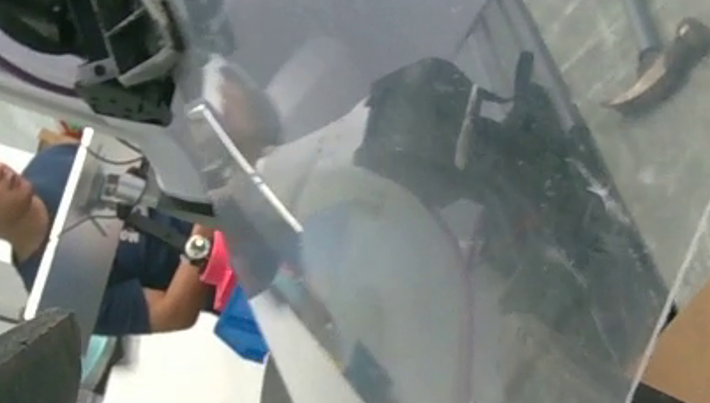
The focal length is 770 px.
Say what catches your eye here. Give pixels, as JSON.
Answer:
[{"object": "clear pane", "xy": [438, 267]}]

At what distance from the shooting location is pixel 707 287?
399 millimetres

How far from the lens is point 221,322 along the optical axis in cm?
108.4

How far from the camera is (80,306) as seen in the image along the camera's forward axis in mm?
1068

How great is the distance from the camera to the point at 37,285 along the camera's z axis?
96.7 centimetres

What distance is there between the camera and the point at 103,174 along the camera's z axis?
1073mm

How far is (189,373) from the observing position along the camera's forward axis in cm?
292.8
